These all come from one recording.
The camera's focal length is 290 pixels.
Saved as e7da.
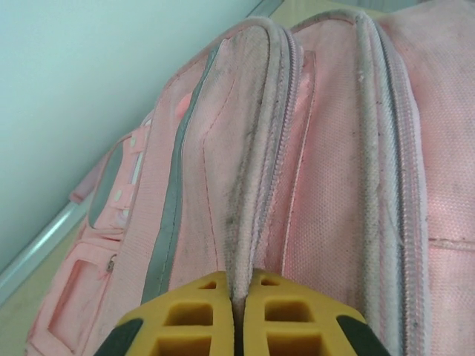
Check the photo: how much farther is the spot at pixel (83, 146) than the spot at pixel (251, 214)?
37.1cm
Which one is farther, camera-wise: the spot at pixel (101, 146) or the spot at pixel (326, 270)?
The spot at pixel (101, 146)
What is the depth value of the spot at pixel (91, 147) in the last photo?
46.6cm
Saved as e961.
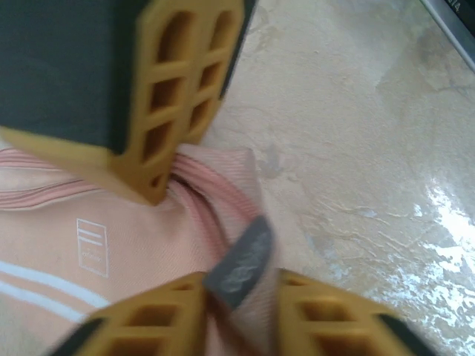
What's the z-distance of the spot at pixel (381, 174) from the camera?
15.7cm
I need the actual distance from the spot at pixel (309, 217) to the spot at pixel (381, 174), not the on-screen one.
4.5cm
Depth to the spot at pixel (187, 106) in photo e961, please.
6.4cm
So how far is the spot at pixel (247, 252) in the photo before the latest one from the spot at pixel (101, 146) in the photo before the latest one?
46.5cm
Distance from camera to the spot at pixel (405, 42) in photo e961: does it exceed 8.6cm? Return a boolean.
True
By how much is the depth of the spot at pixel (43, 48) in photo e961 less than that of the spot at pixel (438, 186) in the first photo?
5.5cm
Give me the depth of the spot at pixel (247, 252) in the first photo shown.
7.9cm
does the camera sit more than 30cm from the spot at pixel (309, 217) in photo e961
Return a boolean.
False
